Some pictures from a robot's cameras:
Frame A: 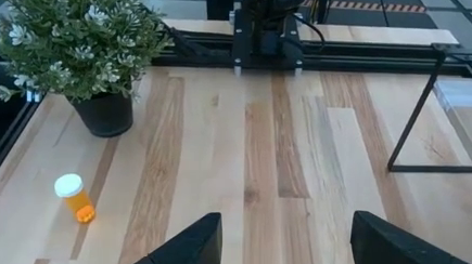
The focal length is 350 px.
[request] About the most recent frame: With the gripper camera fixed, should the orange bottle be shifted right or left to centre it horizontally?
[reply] right
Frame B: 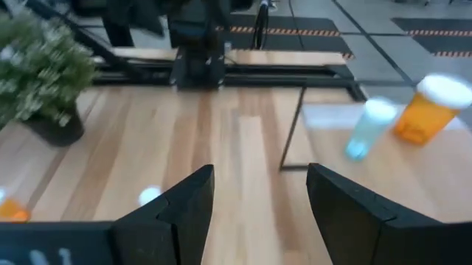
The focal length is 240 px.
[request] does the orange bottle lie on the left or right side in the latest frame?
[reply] right
